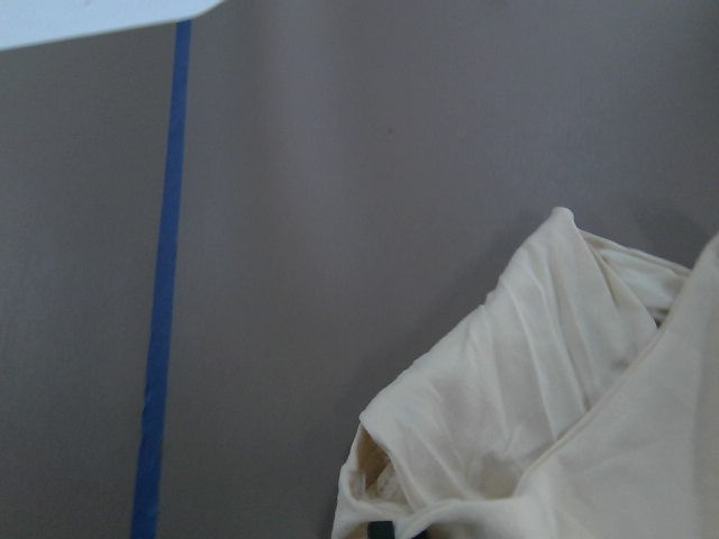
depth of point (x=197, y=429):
10 in.
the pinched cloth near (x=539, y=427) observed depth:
9 in.
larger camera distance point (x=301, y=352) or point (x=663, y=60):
Point (x=663, y=60).
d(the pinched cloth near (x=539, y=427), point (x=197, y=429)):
6 in.
